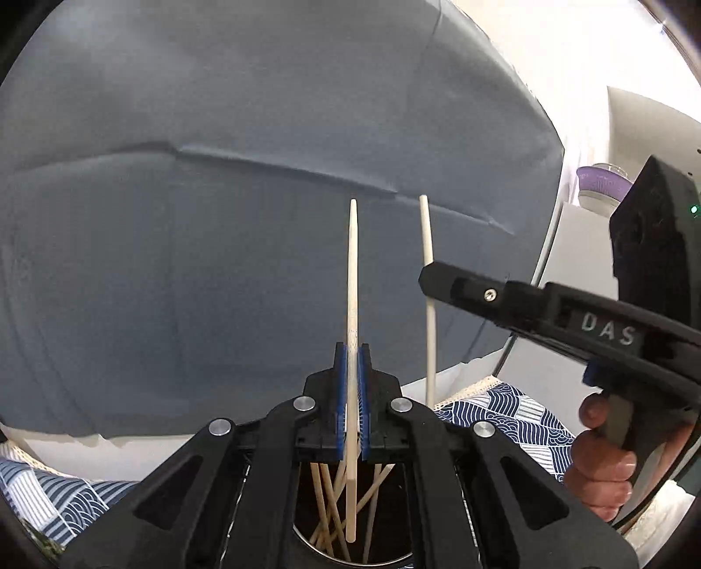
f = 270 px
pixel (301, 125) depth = 187 millimetres
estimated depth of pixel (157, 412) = 217 millimetres
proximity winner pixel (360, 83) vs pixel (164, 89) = pixel (164, 89)
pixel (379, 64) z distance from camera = 190 millimetres
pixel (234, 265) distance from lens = 208 millimetres
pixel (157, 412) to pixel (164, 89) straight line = 308 millimetres
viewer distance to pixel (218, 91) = 141 millimetres
